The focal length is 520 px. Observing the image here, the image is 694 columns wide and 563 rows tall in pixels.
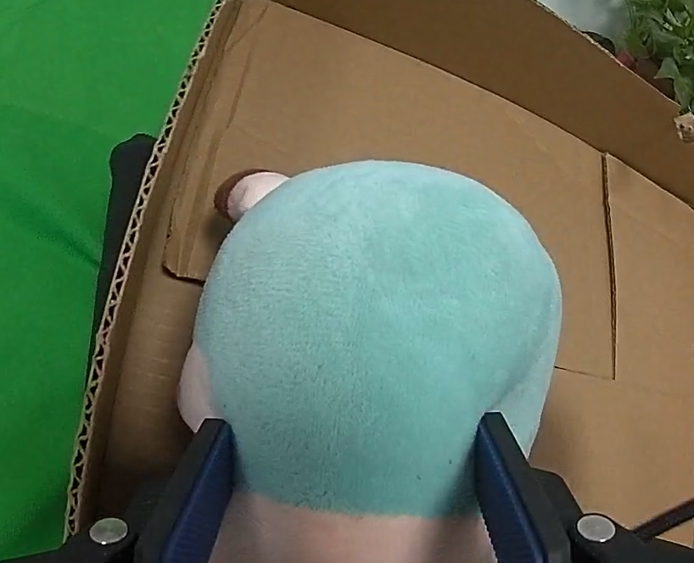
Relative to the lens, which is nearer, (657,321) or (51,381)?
(51,381)

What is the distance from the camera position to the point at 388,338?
0.109 metres

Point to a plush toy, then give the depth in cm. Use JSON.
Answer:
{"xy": [375, 315], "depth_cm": 11.0}

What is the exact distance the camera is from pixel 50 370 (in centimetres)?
25.4

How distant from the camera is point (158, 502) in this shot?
0.277ft

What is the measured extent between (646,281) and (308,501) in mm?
321

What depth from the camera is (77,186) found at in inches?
12.60

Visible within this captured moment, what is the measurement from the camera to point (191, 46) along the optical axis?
1.500 ft

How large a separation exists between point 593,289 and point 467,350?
23.2 cm

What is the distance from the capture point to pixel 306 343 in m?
0.110

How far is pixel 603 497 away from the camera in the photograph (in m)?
0.271

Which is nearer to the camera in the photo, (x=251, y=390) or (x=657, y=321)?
(x=251, y=390)

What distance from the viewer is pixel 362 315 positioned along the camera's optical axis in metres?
0.109

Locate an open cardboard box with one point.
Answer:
(439, 112)

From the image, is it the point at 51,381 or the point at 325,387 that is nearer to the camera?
the point at 325,387

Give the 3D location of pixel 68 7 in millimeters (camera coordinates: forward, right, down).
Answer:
(416, -280, -275)

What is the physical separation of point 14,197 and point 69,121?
0.280ft

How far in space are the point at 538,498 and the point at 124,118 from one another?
395mm

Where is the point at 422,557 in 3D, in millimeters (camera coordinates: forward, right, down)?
(108, 17, 64)
